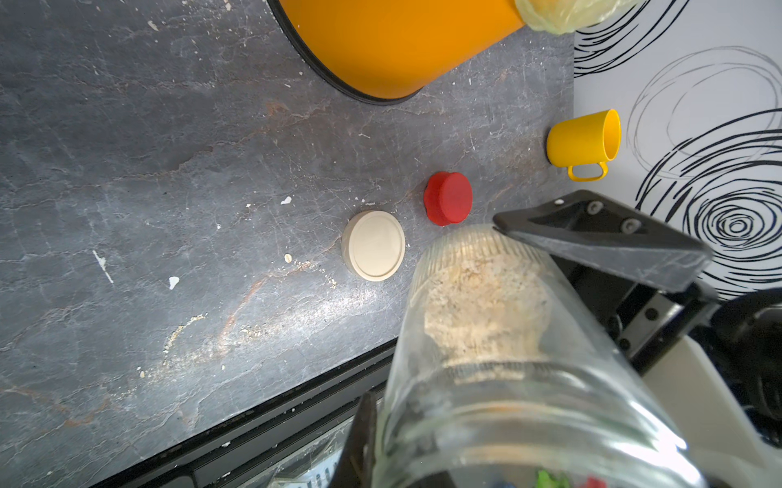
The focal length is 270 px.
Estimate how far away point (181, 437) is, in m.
0.246
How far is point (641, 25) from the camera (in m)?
0.524
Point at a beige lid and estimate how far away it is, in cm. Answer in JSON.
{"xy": [373, 238], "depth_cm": 31.8}
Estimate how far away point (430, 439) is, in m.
0.068
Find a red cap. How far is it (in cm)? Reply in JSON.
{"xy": [449, 190], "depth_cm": 36.5}
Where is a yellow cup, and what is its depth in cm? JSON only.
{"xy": [585, 139], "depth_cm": 47.8}
